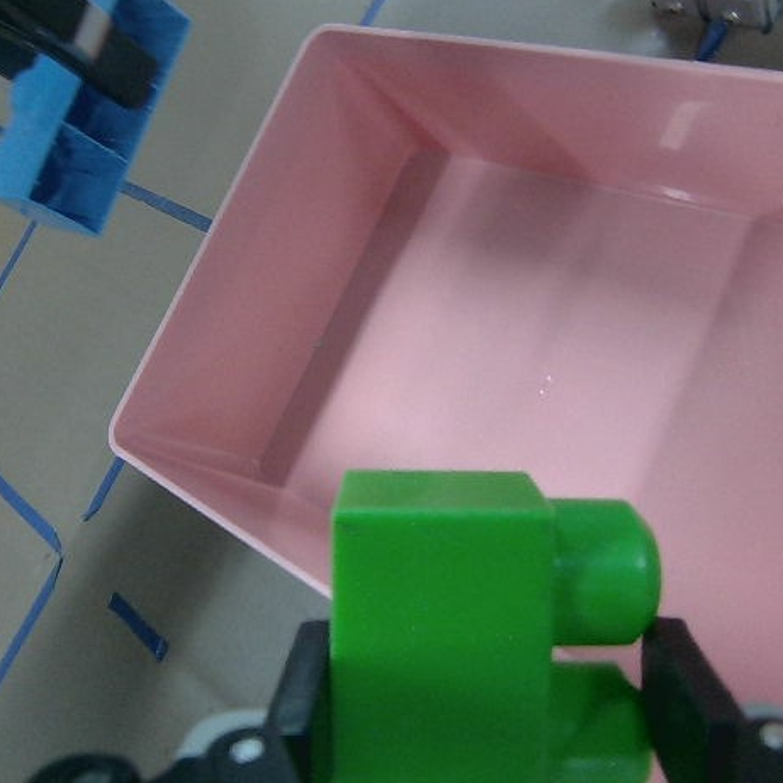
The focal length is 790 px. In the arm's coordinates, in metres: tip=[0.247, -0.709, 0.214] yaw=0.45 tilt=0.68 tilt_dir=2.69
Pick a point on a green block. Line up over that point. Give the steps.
Green block: pixel (454, 620)
Spot straight below the gripper: (491, 665)
Gap right in the picture ≈ 0.009 m, after correcting for the viewing angle (in raw pixels, the point is left of the landing spot)
Gap up in the picture ≈ 0.005 m
Picture right, in the arm's axes = (cos(yaw), sin(yaw)) = (cos(0.45), sin(0.45)) = (0.900, 0.435)
Picture up, in the arm's axes = (-sin(yaw), cos(yaw)) = (-0.435, 0.900)
Move = gap right × picture right + gap up × picture up = 0.009 × (0.900, 0.435) + 0.005 × (-0.435, 0.900) = (0.006, 0.008) m
Goal = tip + move = (0.247, -0.709) + (0.006, 0.008) = (0.253, -0.701) m
Distance to move = √(0.006² + 0.008²) = 0.010 m
Already lined up (within 0.02 m)? 0.010 < 0.02, so yes
